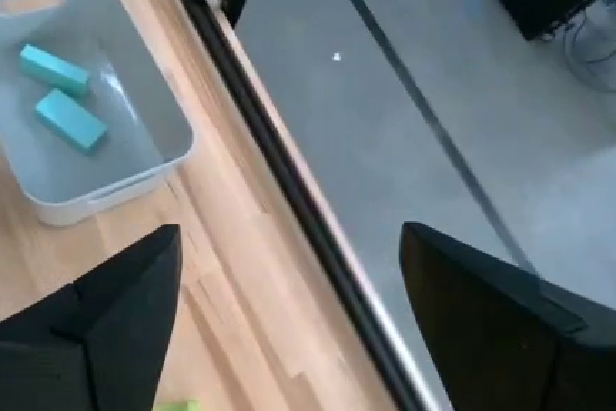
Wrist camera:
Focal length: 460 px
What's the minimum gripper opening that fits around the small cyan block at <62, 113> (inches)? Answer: 1.3 inches
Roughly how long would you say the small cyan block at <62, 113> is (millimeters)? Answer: 62 millimeters
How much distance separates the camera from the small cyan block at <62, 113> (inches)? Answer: 16.5 inches
